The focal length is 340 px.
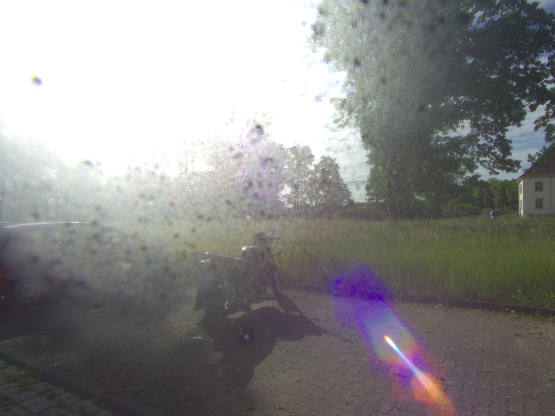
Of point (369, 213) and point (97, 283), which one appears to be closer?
point (97, 283)

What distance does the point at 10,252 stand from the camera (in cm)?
616

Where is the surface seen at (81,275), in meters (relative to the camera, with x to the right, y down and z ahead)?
(-3.94, 1.30, 7.09)

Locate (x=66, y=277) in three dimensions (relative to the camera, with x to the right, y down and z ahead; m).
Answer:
(-4.09, 1.30, 6.86)

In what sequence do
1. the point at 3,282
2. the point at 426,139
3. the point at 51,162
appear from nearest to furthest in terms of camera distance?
the point at 3,282 < the point at 426,139 < the point at 51,162

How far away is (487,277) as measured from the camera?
5611 mm

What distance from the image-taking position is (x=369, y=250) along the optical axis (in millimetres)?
7334

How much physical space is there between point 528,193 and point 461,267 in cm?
8870

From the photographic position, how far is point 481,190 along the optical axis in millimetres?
26107

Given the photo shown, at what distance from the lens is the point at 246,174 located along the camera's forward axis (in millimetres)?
56743

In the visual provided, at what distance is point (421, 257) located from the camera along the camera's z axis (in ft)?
21.2

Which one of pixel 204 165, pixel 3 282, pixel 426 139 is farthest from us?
pixel 204 165

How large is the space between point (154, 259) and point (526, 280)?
7799mm

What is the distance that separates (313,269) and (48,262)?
16.8ft

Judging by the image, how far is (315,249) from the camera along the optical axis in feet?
24.3

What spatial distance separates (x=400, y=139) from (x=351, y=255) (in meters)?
13.8

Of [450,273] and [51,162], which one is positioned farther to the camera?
[51,162]

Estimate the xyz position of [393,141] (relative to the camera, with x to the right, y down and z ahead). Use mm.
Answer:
(6703, -3698, 19278)

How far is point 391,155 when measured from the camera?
19996 mm

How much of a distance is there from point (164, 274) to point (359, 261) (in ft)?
17.1

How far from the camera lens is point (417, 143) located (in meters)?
19.9

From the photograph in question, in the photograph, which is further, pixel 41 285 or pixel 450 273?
pixel 41 285

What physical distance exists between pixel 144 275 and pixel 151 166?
73.6 m
